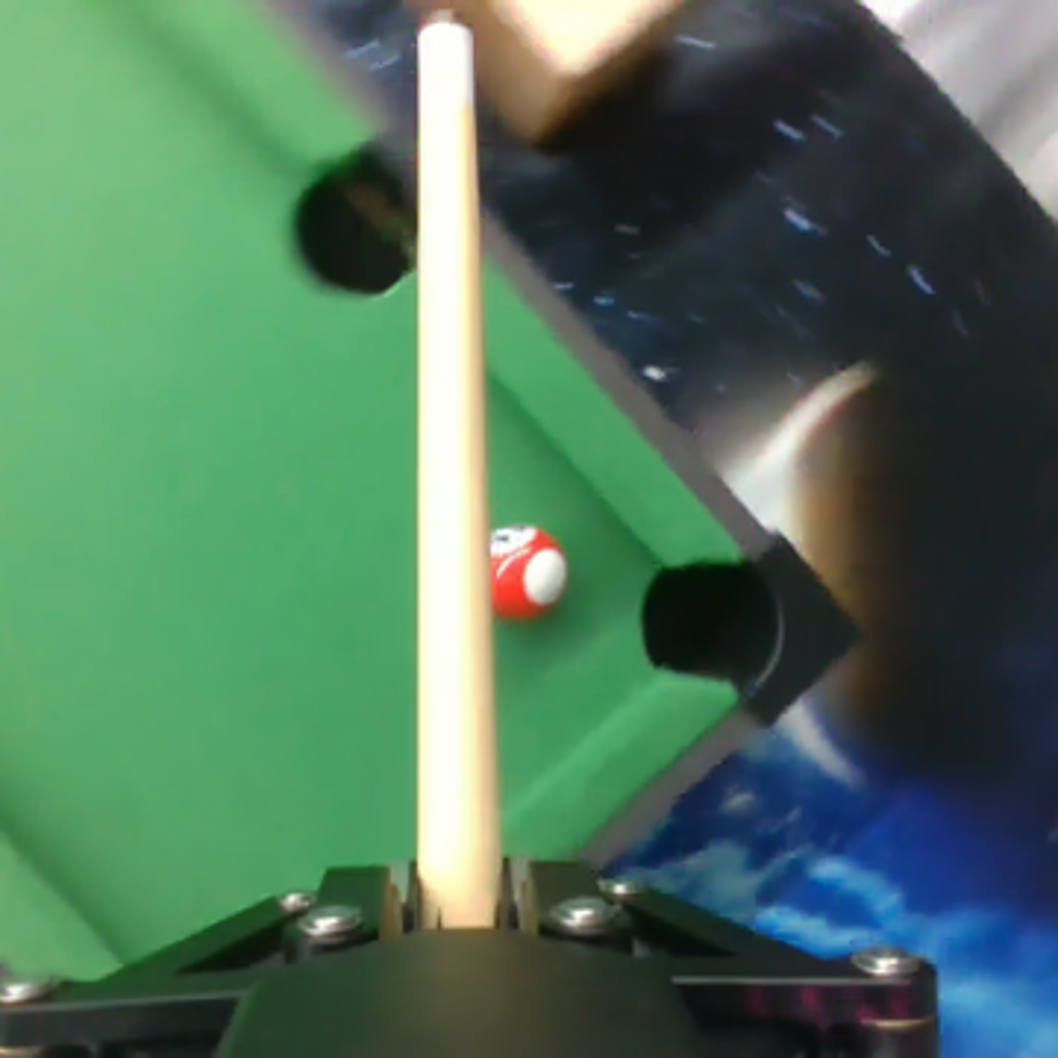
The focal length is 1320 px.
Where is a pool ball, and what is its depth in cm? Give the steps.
Pixel: (527, 556)
Endpoints: (529, 527), (529, 618)
Size in pixels = 618 - 527 = 91 px
True size: about 2.4 cm
Distance from the camera = focal length * true size / size in pixels = 1320 * 2.4 / 91 = 34.8 cm
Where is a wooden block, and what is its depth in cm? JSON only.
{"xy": [562, 48], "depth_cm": 36.8}
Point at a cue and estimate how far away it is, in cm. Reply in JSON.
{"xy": [456, 724], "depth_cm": 16.9}
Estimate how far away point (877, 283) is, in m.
0.441
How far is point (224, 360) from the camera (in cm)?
35.5
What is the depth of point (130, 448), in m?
0.351
